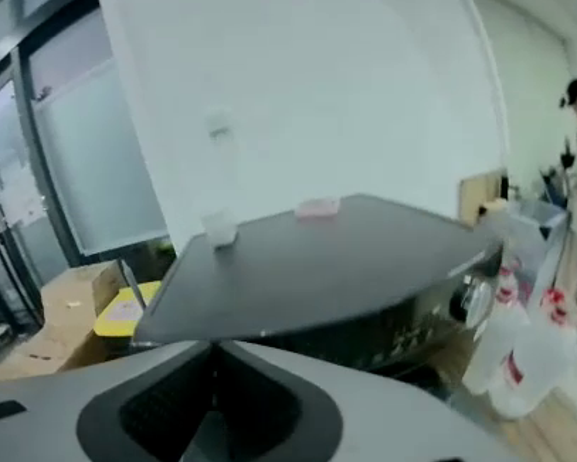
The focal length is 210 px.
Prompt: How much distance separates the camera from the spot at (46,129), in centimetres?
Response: 72.9 centimetres.

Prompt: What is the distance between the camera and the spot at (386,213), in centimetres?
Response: 49.2 centimetres.

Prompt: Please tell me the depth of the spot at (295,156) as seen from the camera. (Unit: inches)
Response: 37.2 inches.

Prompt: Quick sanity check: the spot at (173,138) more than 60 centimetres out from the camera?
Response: Yes.

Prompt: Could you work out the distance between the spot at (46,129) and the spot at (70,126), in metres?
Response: 0.226 metres.

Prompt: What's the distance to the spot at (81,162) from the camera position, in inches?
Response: 34.8 inches.

